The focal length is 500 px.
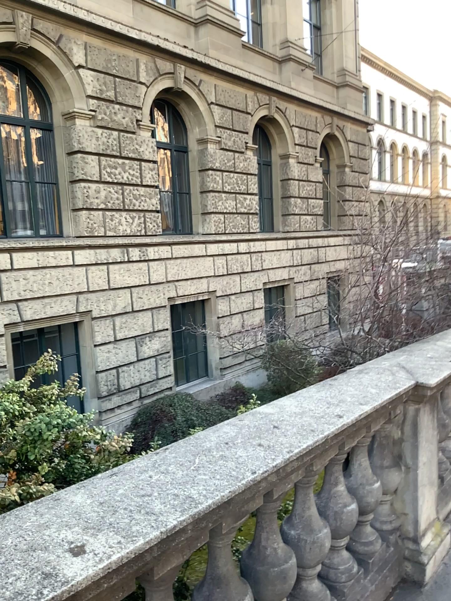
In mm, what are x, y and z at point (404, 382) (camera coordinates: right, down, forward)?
(755, 373, 2088)

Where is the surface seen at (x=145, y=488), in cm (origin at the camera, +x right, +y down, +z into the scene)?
(-19, 47, 121)

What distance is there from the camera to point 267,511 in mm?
1682

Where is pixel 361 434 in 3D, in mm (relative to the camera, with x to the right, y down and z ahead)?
(609, 623, 2203)

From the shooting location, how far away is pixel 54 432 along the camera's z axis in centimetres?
194

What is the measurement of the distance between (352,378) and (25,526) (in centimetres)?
165

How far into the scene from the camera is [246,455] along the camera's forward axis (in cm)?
142

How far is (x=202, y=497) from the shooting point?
3.90 feet

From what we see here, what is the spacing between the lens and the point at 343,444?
2090 mm

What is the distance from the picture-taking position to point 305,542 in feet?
6.15

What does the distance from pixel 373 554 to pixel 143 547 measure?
1694 mm

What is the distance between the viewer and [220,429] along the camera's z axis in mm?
1614

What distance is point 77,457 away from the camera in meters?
2.05

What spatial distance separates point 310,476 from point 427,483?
101cm

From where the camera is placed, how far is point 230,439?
1537 millimetres
